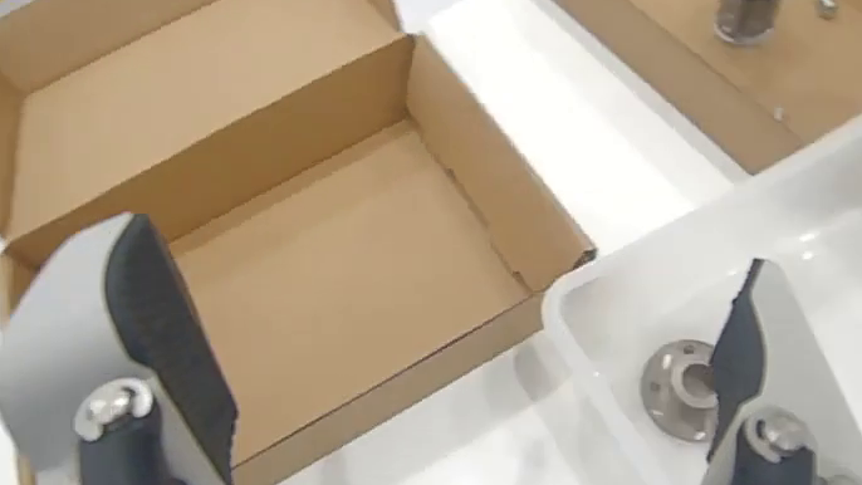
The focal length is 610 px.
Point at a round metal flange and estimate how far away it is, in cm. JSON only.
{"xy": [675, 383], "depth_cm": 32.6}
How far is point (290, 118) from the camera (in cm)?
42.7
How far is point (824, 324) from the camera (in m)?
0.341
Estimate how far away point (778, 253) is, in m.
0.363
